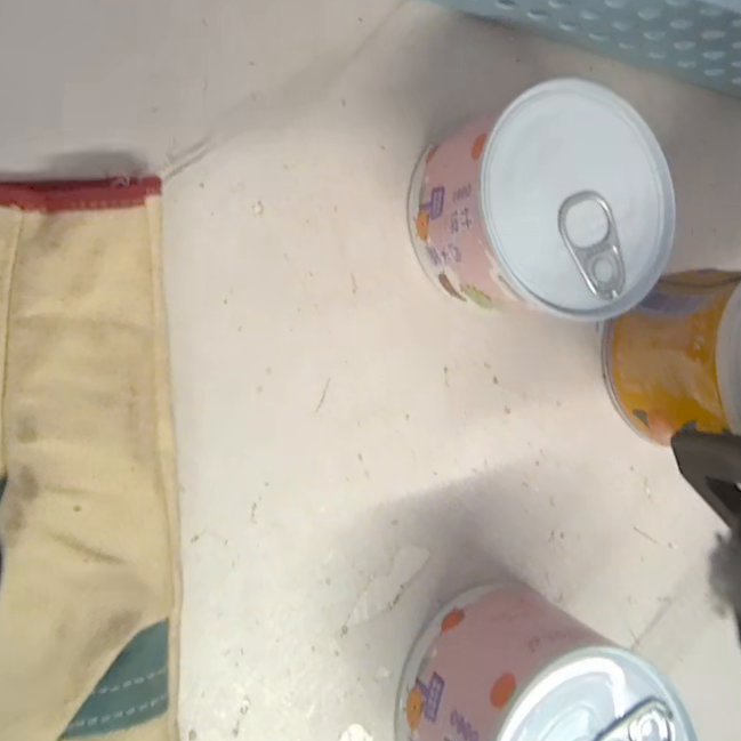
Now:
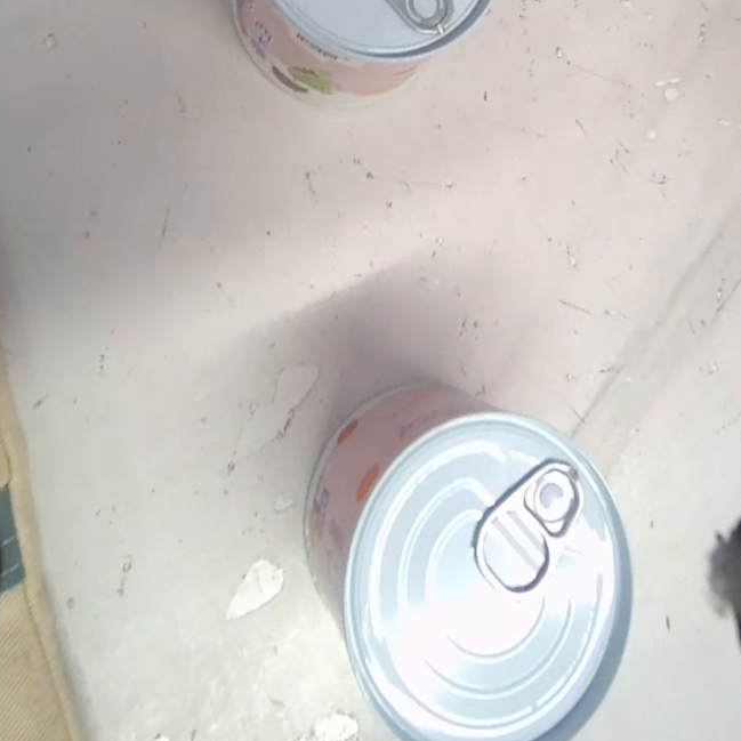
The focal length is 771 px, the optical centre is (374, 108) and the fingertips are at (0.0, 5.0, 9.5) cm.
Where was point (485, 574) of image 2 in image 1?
out of view
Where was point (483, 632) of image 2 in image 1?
out of view
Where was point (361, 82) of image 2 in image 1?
[521, 312]
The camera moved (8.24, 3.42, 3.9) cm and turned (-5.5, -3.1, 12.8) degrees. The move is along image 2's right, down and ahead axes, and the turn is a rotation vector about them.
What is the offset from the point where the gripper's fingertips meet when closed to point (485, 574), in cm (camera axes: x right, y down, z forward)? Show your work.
Match in image 1: out of view, so can't triangulate
Depth ~ 18.8 cm
Right of the camera ~ 2.7 cm
Down from the camera ~ 10.7 cm
From the fingertips = (right, down, depth) - fingertips = (2.7, 10.7, 18.8) - (0.0, 5.0, 9.5) = (2.7, 5.7, 9.3) cm
Between the fingers? no
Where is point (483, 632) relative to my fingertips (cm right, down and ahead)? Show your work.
Match in image 1: out of view, so can't triangulate
Depth ~ 18.5 cm
Right of the camera ~ 2.6 cm
Down from the camera ~ 11.8 cm
From the fingertips = (right, down, depth) - fingertips = (2.6, 11.8, 18.5) - (0.0, 5.0, 9.5) = (2.6, 6.8, 9.0) cm
Between the fingers? no
